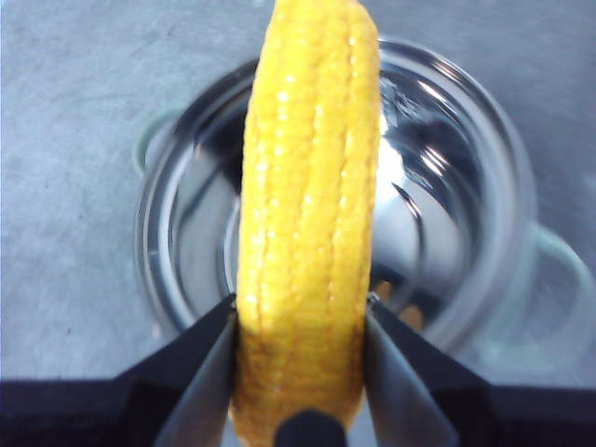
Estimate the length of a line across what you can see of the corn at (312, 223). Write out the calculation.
Real span ≈ 3.4 cm
Edges: (240, 220), (370, 227)
Apparent span = sqrt((370 - 240)^2 + (227 - 220)^2) = 130 px
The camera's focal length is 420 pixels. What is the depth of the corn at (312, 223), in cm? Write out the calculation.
Depth = focal length * real span / apparent span = 420 * 3.4 / 130 = 11.0 cm
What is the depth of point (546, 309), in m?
0.319
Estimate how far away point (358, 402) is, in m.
0.115
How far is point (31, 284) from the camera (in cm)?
44.7
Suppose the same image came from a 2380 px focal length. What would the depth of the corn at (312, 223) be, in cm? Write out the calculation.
Depth = focal length * real span / apparent span = 2380 * 3.4 / 130 = 62.2 cm
